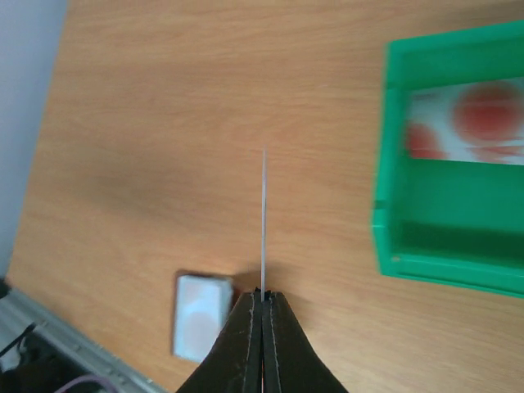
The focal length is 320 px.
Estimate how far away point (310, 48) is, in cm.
35.9
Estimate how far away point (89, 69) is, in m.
0.567
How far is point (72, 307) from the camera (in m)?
0.515
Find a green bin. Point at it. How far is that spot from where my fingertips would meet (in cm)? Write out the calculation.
Where the fingertips would meet: pixel (261, 308), depth ~ 9.5 cm
Green bin: pixel (381, 164), depth ~ 23.3 cm
Ahead = object depth - fingertip depth = 23.3 - 9.5 = 13.8 cm
Right of the fingertips ~ 8.8 cm
Down from the fingertips ~ -5.6 cm
Total distance = sqrt(ahead**2 + right**2 + down**2) = sqrt(13.8**2 + 8.8**2 + (-5.6)**2) = 17.3 cm
